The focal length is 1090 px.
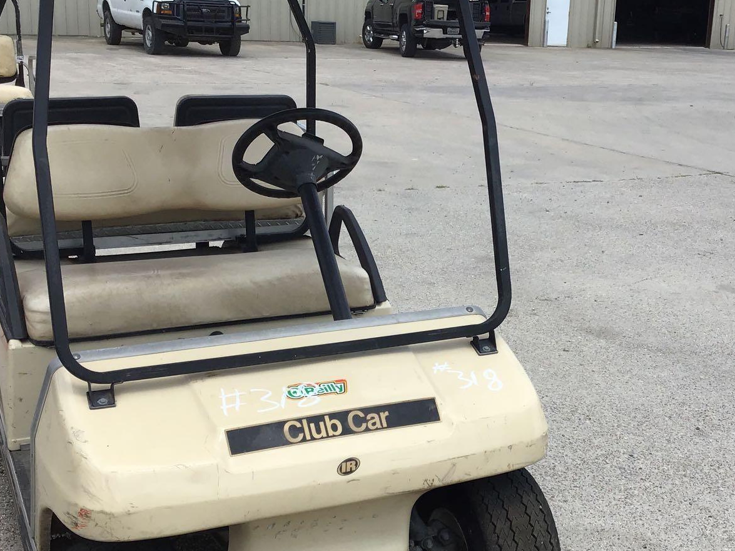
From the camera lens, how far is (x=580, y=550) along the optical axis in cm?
356

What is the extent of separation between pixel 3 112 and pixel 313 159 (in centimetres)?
127

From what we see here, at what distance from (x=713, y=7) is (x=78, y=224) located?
29.9 m

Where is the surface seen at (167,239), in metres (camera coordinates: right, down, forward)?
(-0.75, -0.13, 4.19)

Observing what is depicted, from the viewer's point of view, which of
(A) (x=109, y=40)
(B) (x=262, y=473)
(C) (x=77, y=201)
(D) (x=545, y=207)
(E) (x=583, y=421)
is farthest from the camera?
(A) (x=109, y=40)

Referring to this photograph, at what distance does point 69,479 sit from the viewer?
8.05ft

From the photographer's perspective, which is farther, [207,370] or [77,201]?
[77,201]

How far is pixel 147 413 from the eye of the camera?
8.37ft

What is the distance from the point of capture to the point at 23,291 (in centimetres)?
342

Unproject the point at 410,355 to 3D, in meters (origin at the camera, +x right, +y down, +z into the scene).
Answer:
(0.11, 0.21, 2.81)

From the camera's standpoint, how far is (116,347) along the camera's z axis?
305 centimetres

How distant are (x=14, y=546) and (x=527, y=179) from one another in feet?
22.8

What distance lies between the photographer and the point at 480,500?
112 inches

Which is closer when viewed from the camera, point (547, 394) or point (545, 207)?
point (547, 394)

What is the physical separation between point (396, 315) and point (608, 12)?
2814 centimetres

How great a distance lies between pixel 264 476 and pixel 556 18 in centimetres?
2799

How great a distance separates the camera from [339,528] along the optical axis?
8.89ft

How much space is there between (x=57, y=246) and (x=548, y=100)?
13.6 meters

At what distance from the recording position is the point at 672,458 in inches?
167

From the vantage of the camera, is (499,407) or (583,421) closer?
(499,407)

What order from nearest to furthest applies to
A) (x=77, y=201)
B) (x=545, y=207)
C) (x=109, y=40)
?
(x=77, y=201), (x=545, y=207), (x=109, y=40)

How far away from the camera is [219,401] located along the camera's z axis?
2590mm

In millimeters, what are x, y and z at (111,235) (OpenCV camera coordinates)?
(-945, -146, 4114)
